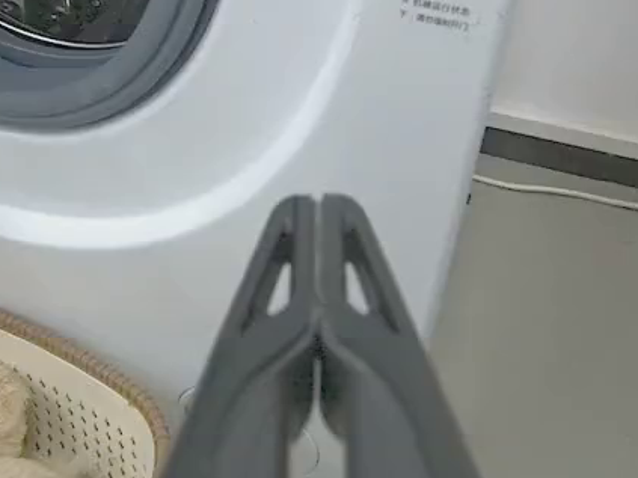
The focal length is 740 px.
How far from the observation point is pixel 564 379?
735 millimetres

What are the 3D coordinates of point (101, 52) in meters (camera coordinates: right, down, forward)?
(-0.147, -0.126, 0.487)

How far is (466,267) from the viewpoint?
0.832 m

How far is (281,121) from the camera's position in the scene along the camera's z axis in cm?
37.9

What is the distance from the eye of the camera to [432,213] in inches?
14.46

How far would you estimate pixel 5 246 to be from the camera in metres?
0.507

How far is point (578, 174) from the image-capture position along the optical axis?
0.940 meters

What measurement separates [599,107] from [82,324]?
650 mm

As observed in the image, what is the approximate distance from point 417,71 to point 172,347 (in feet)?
0.945

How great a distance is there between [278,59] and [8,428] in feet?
1.170

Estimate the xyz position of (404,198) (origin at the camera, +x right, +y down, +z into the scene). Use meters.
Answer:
(0.041, -0.020, 0.366)

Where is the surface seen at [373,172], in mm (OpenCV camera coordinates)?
(26, -33, 362)

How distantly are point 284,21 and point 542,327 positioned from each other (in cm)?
53.4

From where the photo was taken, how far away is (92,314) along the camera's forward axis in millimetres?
524

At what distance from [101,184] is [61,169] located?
0.098 ft

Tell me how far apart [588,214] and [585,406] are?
0.898 feet

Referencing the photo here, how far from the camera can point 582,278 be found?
0.829 meters

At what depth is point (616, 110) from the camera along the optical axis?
0.879m
